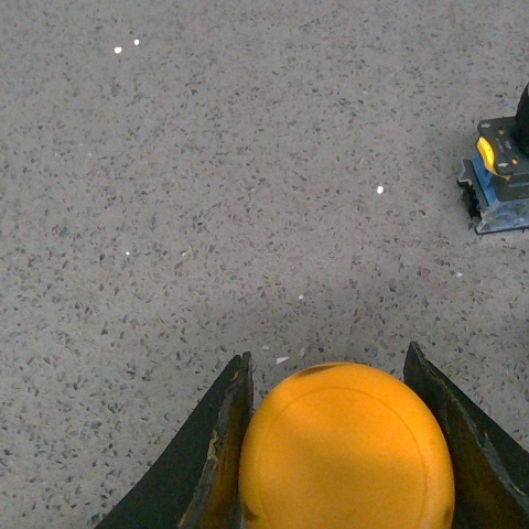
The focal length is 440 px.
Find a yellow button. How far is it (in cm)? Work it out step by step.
Position in the image: (345, 449)
Opposite edges: (244, 446), (445, 446)
Size in pixels = 445 - 244 = 201 px
Actual size ~ 3.5 cm
Distance from the camera = focal length * actual size / size in pixels = 440 * 3.5 / 201 = 7.7 cm
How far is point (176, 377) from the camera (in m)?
0.16
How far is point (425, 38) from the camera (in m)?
0.24
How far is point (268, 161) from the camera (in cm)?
20.5
